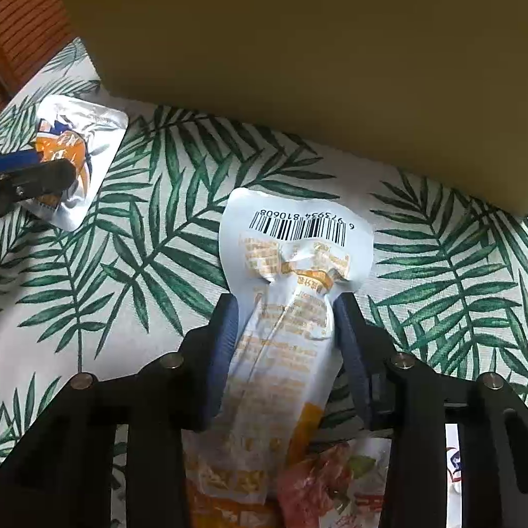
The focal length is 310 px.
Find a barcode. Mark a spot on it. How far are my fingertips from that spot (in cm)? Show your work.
Where the fingertips would meet: pixel (287, 309), depth ~ 12.9 cm
Barcode: pixel (294, 228), depth ~ 13.2 cm
Forward = object depth - fingertip depth = 13.2 - 12.9 = 0.3 cm
Right of the fingertips ~ 0.3 cm
Down from the fingertips ~ -3.5 cm
Distance = sqrt(forward**2 + right**2 + down**2) = sqrt(0.3**2 + 0.3**2 + (-3.5)**2) = 3.5 cm
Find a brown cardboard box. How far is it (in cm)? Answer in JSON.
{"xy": [400, 42], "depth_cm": 9.5}
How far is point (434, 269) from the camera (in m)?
0.133
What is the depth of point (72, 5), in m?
0.119
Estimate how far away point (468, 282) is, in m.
0.129
